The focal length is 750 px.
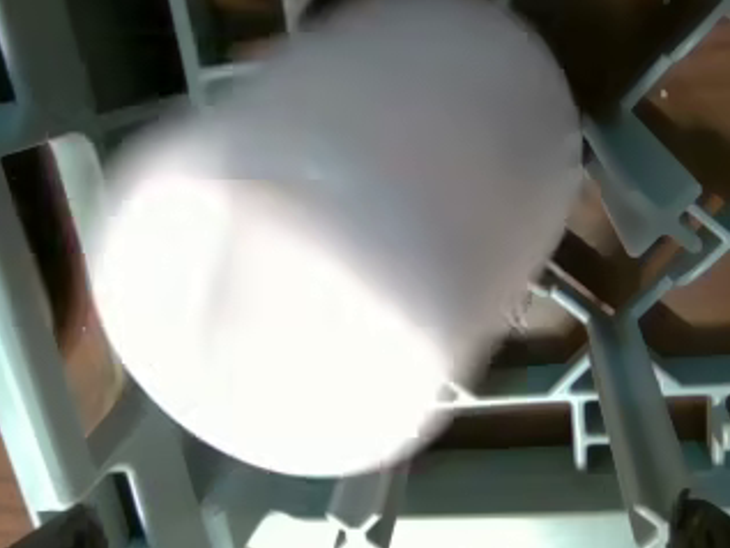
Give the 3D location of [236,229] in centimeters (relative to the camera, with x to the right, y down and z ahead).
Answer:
(-1.7, -0.6, 10.1)

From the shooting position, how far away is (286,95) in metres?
0.11

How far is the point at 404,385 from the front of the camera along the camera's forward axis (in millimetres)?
102

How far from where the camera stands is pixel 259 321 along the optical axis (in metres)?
0.10

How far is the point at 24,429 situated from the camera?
128 millimetres

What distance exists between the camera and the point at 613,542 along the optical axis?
196mm

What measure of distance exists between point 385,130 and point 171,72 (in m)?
0.10

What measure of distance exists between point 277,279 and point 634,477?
0.07 meters

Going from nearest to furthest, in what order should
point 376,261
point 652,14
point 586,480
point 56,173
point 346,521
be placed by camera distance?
point 376,261, point 346,521, point 56,173, point 652,14, point 586,480

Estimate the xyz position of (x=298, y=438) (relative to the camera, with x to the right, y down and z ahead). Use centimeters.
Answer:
(-1.0, 2.5, 11.2)

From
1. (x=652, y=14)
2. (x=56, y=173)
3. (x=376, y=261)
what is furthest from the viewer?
(x=652, y=14)

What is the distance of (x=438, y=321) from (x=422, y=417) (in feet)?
0.05

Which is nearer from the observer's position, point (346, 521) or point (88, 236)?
point (346, 521)

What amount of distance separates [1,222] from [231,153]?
4.7 centimetres

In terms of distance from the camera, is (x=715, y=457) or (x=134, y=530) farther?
(x=715, y=457)

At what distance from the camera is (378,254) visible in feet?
0.32

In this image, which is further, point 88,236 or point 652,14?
point 652,14

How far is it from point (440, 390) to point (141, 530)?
0.09 m

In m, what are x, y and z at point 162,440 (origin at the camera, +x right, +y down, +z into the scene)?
(-0.044, 0.037, 0.162)

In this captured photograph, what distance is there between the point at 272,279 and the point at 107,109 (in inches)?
3.13

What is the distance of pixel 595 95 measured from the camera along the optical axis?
187 millimetres

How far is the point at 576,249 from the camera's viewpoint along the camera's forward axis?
0.658ft

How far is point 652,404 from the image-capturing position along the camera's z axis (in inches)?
5.93
